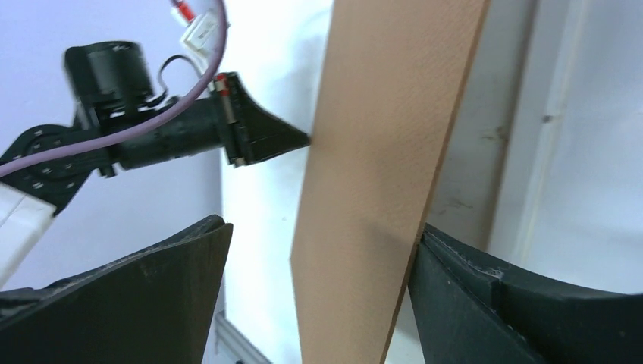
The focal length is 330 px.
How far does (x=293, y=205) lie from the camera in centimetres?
45.1

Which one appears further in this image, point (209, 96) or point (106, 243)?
point (106, 243)

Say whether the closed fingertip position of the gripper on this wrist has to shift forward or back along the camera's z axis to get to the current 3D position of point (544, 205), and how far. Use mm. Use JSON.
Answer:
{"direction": "forward", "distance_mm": 65}

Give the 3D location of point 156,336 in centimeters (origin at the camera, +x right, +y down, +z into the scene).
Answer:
(-4.2, 4.0, 8.4)

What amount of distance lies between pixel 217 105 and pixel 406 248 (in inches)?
10.39

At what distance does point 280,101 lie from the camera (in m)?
0.465

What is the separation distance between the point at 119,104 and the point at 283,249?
0.278 m

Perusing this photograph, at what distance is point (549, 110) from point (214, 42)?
11.19 inches

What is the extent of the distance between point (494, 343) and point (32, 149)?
34.3cm

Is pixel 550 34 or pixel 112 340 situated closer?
pixel 112 340

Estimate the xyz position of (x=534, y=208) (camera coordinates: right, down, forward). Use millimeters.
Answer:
(145, 18, 219)

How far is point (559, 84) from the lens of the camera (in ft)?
0.668

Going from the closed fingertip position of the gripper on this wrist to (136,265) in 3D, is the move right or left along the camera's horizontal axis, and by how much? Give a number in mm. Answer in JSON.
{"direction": "left", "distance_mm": 45}

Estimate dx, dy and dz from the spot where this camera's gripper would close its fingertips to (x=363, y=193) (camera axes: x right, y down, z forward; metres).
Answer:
(0.026, -0.012, 0.019)

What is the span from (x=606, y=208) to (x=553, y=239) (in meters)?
0.035

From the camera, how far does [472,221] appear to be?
25.4cm

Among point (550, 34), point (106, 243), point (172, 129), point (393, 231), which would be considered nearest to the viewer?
point (393, 231)

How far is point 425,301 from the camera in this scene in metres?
0.114

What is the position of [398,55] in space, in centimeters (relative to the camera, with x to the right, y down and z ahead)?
(3.6, -5.7, 15.0)

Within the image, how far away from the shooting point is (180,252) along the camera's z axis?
99 mm

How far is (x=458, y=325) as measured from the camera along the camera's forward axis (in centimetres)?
8.8

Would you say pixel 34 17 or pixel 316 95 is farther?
pixel 34 17

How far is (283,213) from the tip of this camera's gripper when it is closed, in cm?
32.6

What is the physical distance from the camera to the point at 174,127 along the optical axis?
326 millimetres

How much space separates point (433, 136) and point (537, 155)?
15.1 cm

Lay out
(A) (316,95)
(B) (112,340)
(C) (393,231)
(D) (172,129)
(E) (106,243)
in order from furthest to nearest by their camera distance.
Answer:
(E) (106,243)
(A) (316,95)
(D) (172,129)
(C) (393,231)
(B) (112,340)

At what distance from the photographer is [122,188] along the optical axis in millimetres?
579
